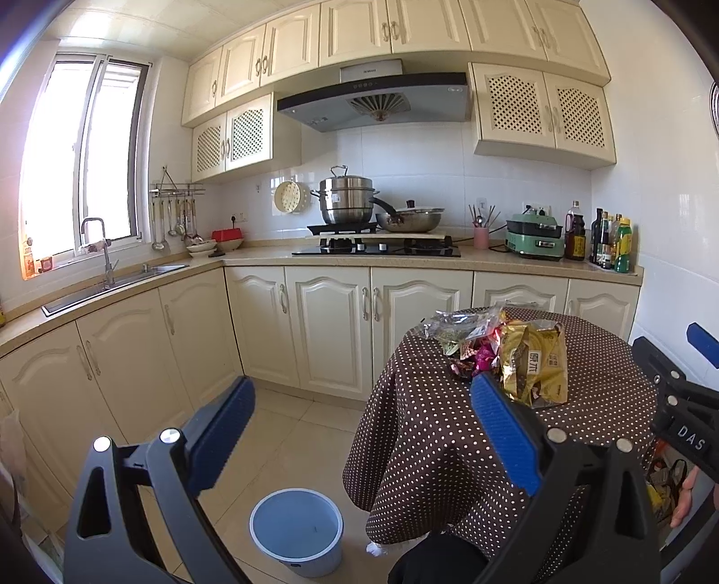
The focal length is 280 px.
What's the as-the-crow-flies distance from the blue bin near (x=297, y=533) to the point at (x=561, y=246)? Round it.
Answer:
149cm
how far the point at (x=553, y=156) from the point at (x=275, y=126)
Round it.
Answer:
156cm
I want to know how far the point at (x=308, y=74) is from the camera. Round it.
Answer:
108cm
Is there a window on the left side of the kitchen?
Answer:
Yes, there is.
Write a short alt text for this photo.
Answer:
A kitchen with cream cabinets and a round table covered by a polka-dot cloth, seen past black and blue grippers.
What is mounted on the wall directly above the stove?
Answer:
A range hood
Nearer to camera: the point at (x=561, y=246), or the blue bin near (x=297, y=533)?
Answer:
The blue bin near (x=297, y=533)
